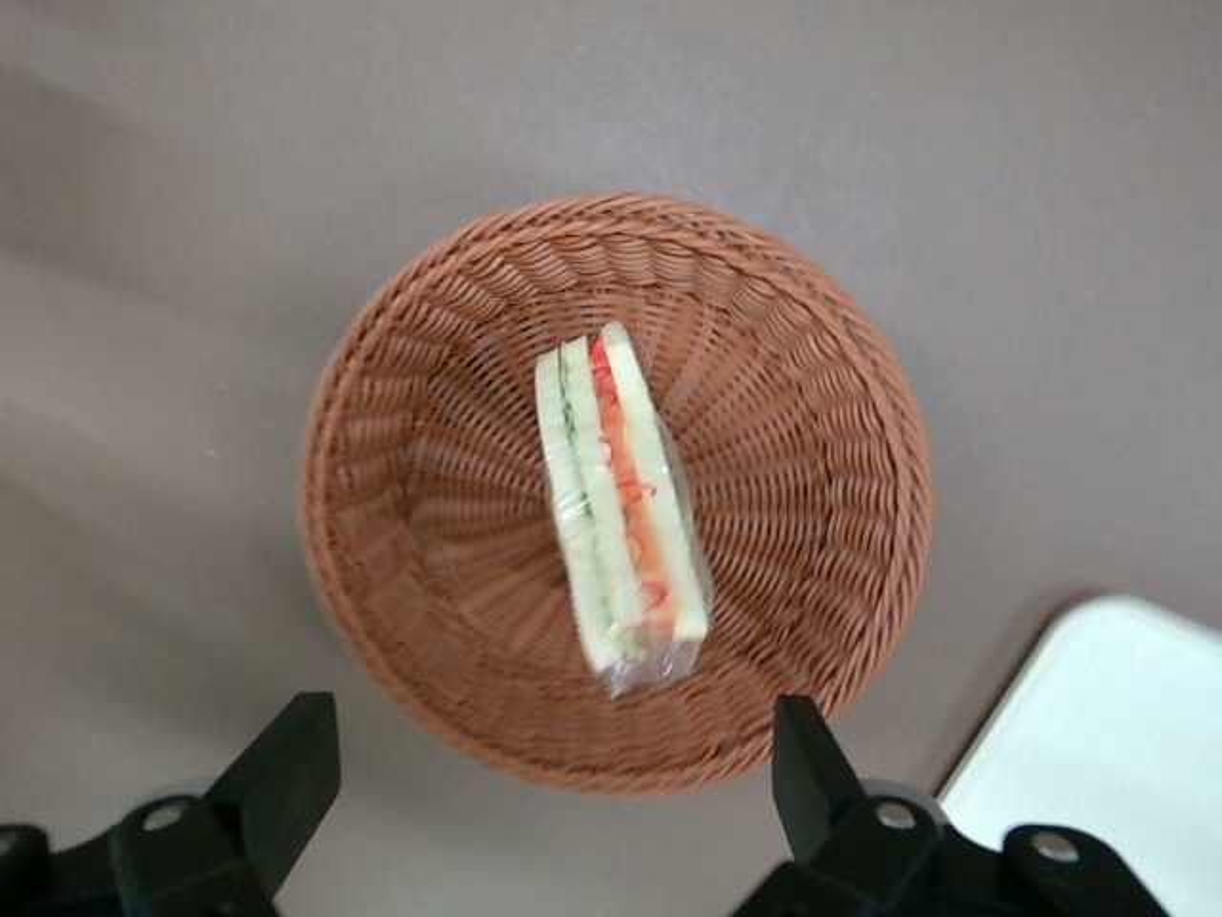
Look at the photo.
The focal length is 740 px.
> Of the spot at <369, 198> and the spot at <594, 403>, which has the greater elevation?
It's the spot at <594, 403>.
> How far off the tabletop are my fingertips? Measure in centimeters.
The drop is 23.6cm.
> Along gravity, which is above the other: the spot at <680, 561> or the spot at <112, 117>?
The spot at <680, 561> is higher.
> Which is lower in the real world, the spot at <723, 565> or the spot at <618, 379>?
The spot at <723, 565> is lower.
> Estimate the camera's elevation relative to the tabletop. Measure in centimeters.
It's 38.0cm up.
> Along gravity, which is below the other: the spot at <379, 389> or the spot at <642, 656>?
It's the spot at <379, 389>.
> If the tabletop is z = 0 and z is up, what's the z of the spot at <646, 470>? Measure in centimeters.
Its height is 9.0cm.
